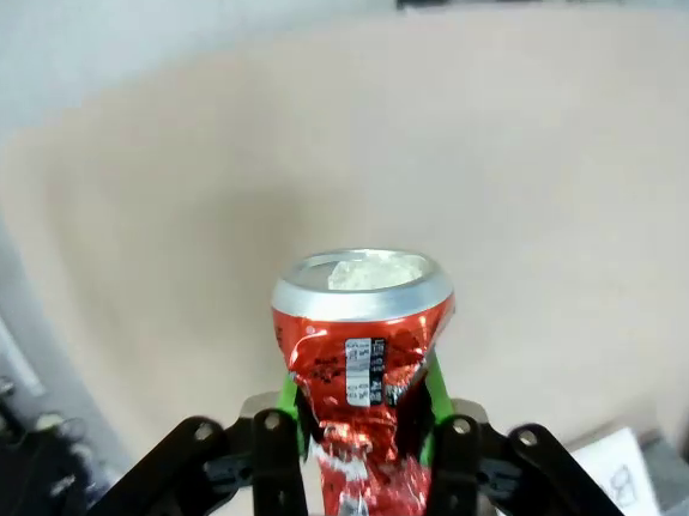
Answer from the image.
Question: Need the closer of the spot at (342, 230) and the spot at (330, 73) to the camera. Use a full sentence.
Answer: Of the spot at (342, 230) and the spot at (330, 73), the one in front from the camera's view is the spot at (330, 73).

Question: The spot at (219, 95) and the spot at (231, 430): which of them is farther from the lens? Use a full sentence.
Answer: Depth comparison of the spot at (219, 95) and the spot at (231, 430): the farther is the spot at (219, 95).

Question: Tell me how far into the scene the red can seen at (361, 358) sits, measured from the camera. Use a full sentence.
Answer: From where the picture was taken, the red can seen at (361, 358) is about 104 mm away.

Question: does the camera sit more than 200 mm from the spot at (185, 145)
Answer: no

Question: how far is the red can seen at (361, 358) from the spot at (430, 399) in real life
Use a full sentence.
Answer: The spot at (430, 399) and the red can seen at (361, 358) are 29 mm apart.

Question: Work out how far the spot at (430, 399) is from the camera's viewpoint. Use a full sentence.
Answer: The estimated depth of the spot at (430, 399) from the camera is 118 mm.

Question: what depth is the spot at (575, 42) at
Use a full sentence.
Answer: The z-distance from the camera to the spot at (575, 42) is 172 mm.

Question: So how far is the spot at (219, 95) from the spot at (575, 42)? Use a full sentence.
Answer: The distance of the spot at (219, 95) from the spot at (575, 42) is about 167 mm.

